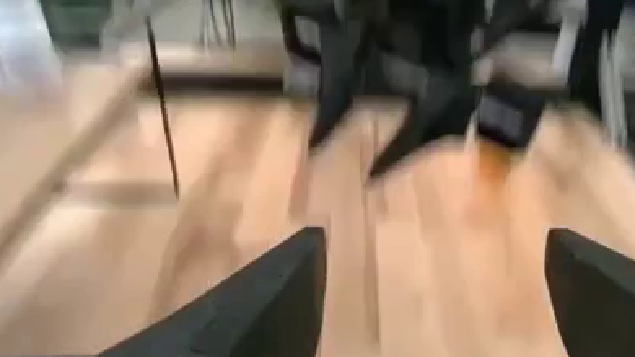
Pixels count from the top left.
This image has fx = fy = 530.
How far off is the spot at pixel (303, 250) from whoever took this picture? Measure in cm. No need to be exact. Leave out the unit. 9
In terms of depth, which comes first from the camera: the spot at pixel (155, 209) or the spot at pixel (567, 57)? spot at pixel (155, 209)
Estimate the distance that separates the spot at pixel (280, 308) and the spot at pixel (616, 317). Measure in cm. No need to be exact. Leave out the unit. 5
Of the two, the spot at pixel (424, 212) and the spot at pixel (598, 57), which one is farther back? spot at pixel (598, 57)
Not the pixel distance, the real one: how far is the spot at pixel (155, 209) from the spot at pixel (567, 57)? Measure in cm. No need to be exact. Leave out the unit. 59
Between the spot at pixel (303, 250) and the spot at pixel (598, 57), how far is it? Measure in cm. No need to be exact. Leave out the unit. 74
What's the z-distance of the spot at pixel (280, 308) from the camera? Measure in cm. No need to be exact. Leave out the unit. 8
